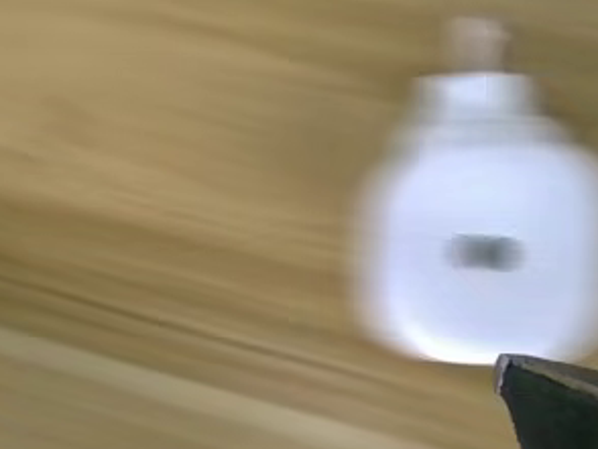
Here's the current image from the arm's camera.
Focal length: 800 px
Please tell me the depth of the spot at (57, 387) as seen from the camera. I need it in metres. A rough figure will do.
~0.25 metres
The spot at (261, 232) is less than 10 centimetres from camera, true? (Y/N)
N
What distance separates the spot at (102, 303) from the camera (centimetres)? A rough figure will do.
~25 centimetres
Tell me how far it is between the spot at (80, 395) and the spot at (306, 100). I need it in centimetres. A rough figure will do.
~12 centimetres
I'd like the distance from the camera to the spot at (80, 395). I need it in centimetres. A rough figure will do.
~25 centimetres
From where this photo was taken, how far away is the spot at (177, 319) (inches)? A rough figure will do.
~10 inches
